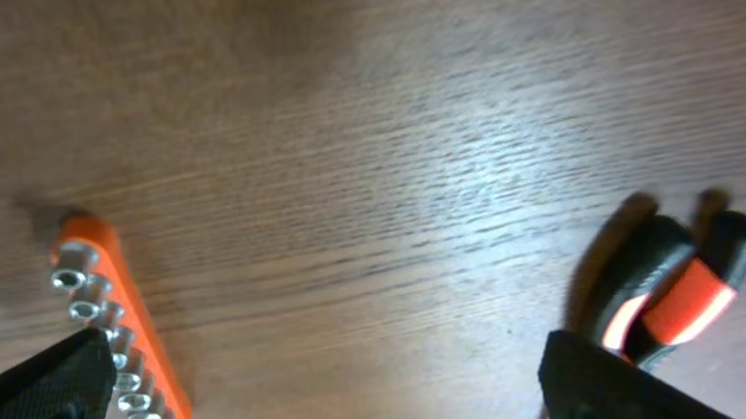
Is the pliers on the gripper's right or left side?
Right.
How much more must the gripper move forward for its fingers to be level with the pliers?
77mm.
